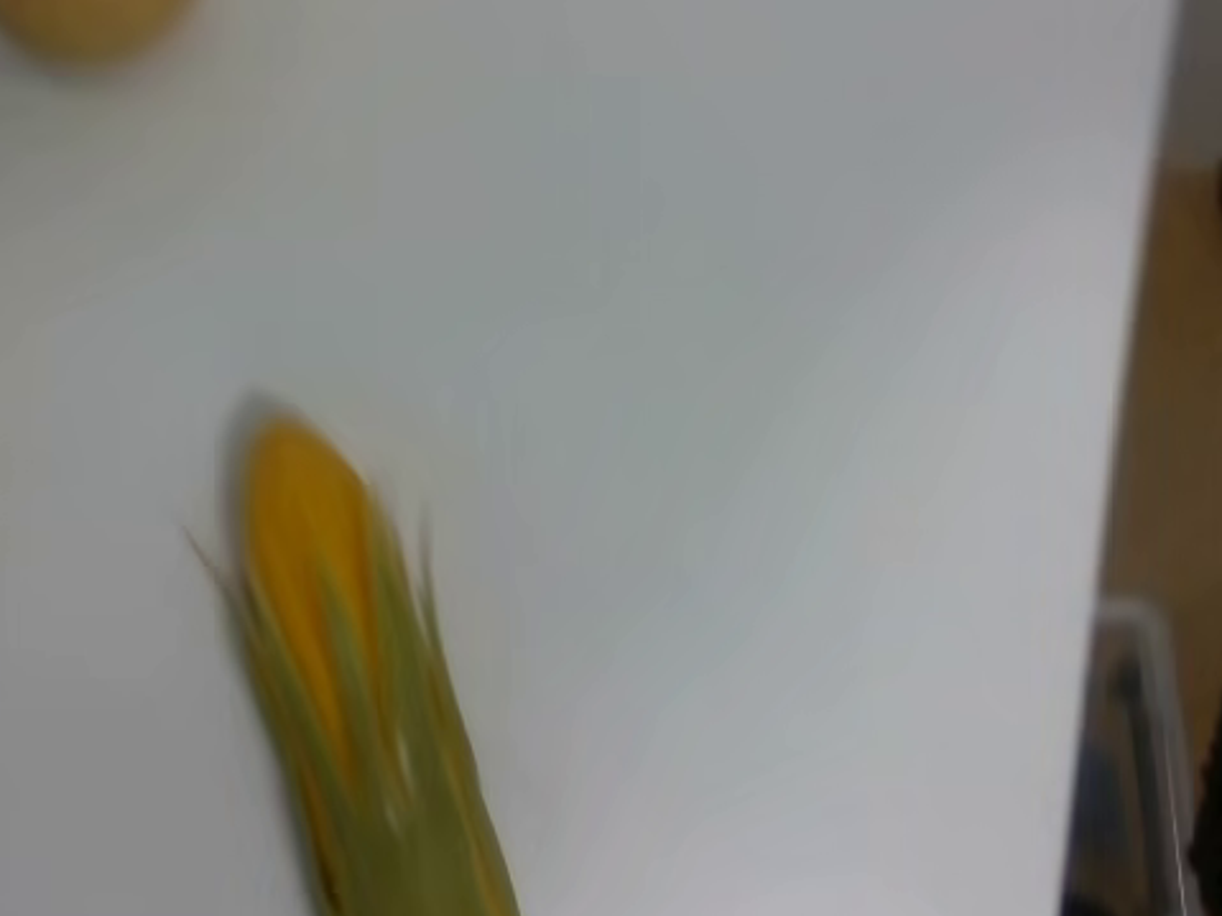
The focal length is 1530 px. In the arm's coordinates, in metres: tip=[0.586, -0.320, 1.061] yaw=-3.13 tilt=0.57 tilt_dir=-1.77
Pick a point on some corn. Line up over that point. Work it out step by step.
Corn: pixel (363, 718)
Going straight down, the gripper lands at: (406, 666)
Offset right in the picture ≈ -0.011 m
Offset up in the picture ≈ -0.013 m
Picture right, in the arm's axes = (cos(yaw), sin(yaw)) = (cos(-3.13), sin(-3.13)) = (-1.000, -0.012)
Picture up, in the arm's axes = (-sin(yaw), cos(yaw)) = (0.012, -1.000)
Move = offset right × picture right + offset up × picture up = -0.011 × (-1.000, -0.012) + (-0.013) × (0.012, -1.000) = (0.011, 0.013) m
Target = tip + move = (0.586, -0.320) + (0.011, 0.013) = (0.597, -0.307) m
Distance to move = √(0.011² + 0.013²) = 0.017 m
Lined up before the move (within 0.02 m)? 0.017 < 0.02, so yes
